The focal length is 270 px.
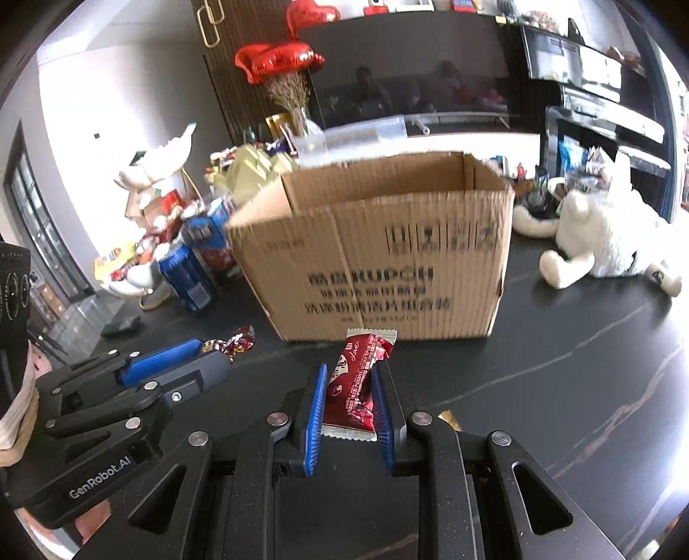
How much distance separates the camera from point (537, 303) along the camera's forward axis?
26.0 cm

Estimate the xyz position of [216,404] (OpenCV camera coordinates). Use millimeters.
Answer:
(-153, 124, 261)

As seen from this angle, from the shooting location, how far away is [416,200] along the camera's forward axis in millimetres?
163

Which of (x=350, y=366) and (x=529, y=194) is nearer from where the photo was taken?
(x=350, y=366)

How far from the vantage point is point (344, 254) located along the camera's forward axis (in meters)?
0.203

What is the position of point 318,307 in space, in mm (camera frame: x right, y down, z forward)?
(-29, 11, 251)

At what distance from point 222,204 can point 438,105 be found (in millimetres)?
1500

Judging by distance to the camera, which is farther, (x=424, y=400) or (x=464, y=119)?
(x=464, y=119)

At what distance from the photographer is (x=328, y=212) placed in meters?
0.179

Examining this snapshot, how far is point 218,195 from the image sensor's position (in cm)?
45.8

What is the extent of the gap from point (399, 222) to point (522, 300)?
205mm

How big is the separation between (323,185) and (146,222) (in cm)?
224.9

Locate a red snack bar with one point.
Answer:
(355, 388)

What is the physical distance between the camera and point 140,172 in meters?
0.352

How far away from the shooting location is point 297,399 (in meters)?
0.092

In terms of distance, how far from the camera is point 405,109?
1.264 metres

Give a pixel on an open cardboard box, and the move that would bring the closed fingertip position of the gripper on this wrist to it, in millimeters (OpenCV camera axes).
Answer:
[379,259], offset (22, -65, 71)

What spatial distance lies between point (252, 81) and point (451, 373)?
5.936ft

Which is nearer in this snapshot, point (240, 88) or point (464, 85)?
point (464, 85)

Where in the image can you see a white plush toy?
[603, 241]
